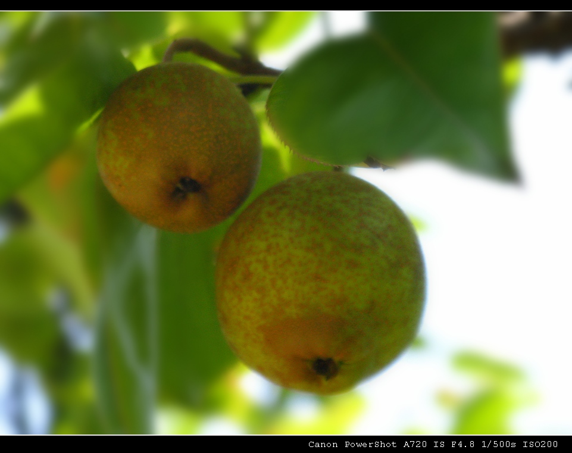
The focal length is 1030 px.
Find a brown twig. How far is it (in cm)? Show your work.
Position in the image: (220, 57)
Opposite edges: (170, 45), (280, 74)
Span in pixels = √((280 − 170)² + (74 − 45)²) = 114 px
Actual span ≈ 4.0 cm
Distance = focal length × actual span / span in pixels = 1030 × 4.0 / 114 = 36.1 cm
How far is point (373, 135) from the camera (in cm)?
26.9
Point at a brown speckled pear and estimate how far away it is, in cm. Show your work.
Position in the image: (319, 283)
Opposite edges: (293, 388), (350, 175)
Span in pixels = √((350 − 293)² + (388 − 175)²) = 220 px
Actual span ≈ 6.8 cm
Distance = focal length × actual span / span in pixels = 1030 × 6.8 / 220 = 31.8 cm
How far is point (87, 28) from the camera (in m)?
0.299
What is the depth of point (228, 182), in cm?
32.9
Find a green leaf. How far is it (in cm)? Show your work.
Position in the image: (400, 94)
Opposite edges: (266, 105), (500, 88)
Span in pixels = √((500 − 266)² + (105 − 88)²) = 235 px
Actual span ≈ 6.2 cm
Distance = focal length × actual span / span in pixels = 1030 × 6.2 / 235 = 27.2 cm
